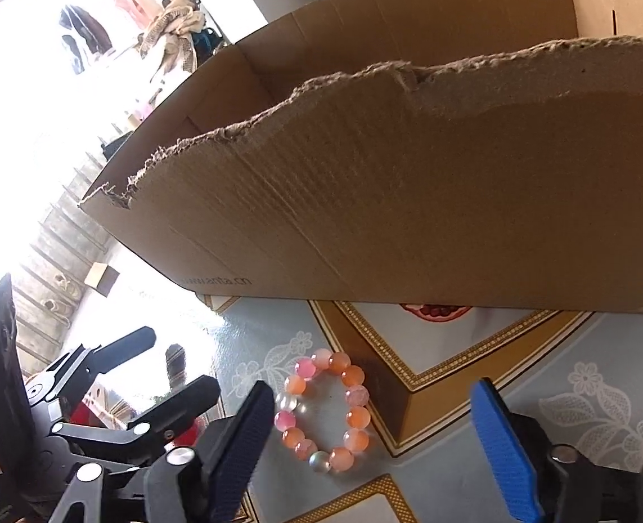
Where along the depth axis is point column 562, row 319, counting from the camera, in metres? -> 0.125
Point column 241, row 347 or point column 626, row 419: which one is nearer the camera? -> point column 626, row 419
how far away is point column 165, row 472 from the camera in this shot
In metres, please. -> 0.065
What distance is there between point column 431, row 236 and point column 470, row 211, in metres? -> 0.021
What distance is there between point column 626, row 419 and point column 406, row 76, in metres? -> 0.142
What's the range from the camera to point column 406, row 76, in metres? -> 0.076
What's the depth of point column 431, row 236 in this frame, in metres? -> 0.123
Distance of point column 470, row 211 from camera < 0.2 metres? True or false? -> true
